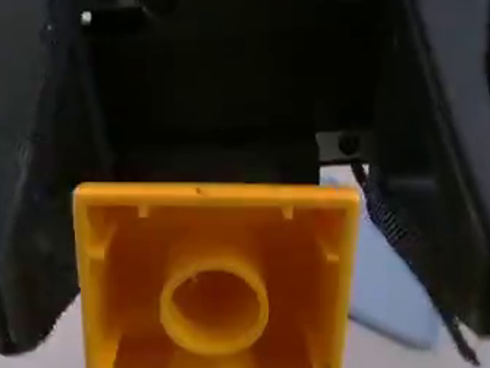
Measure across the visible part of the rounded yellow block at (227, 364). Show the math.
Physical size ≈ 3.2 cm
Edge pixels: (87, 364), (342, 364)
Apparent size = 342 - 87 = 255 px
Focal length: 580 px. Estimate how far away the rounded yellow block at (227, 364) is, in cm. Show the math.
Depth = focal length × physical size / apparent size = 580 × 3.2 / 255 = 7.3 cm
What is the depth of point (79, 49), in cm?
11.8
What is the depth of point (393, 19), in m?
0.106
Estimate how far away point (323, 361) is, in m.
0.074
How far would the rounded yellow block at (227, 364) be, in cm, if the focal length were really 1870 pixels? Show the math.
Depth = focal length × physical size / apparent size = 1870 × 3.2 / 255 = 23.5 cm
